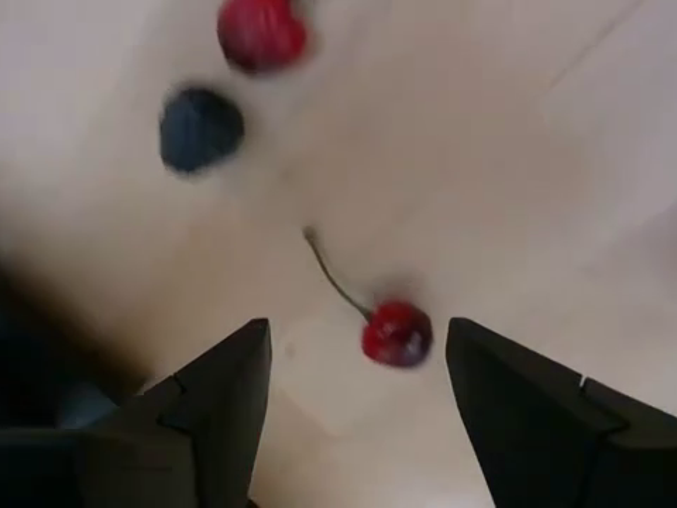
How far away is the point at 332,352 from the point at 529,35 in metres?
0.118

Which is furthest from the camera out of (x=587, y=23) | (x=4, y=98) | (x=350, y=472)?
(x=350, y=472)

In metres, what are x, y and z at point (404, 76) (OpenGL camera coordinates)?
(0.018, 0.051, -0.132)

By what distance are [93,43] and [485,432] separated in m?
0.150

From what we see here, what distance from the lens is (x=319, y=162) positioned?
0.144 metres

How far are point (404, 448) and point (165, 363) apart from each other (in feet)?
0.338

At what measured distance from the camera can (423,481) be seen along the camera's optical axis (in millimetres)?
192

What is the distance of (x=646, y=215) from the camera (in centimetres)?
14.1

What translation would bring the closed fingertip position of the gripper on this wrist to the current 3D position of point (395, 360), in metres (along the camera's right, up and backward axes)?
(0.017, -0.016, -0.049)

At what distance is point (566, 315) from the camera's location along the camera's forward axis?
15.6cm

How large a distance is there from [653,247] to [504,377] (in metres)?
0.100

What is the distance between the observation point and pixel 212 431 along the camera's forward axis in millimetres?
62

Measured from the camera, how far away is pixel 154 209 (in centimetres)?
15.6

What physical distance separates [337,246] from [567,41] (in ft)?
0.284

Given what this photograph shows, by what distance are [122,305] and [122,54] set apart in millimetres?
92

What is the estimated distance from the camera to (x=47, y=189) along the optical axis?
15.7 centimetres

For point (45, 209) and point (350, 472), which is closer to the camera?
point (45, 209)

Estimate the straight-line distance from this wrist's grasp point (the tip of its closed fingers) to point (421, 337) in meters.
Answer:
0.055

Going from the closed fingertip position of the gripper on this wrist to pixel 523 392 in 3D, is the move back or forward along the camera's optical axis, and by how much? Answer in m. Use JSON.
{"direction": "back", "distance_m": 0.040}

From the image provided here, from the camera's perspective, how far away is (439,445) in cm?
18.3

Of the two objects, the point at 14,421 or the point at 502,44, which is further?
the point at 14,421

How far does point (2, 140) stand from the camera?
15.1 cm

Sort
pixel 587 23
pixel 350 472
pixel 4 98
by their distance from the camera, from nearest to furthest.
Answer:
pixel 587 23 < pixel 4 98 < pixel 350 472

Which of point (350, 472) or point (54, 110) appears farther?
point (350, 472)

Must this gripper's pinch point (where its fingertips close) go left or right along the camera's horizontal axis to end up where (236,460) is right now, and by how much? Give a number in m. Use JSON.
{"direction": "left", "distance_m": 0.019}

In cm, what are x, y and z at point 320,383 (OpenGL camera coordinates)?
(-0.7, -5.0, -17.8)

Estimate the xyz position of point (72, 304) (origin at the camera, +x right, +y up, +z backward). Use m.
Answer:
(-0.107, -0.020, -0.176)
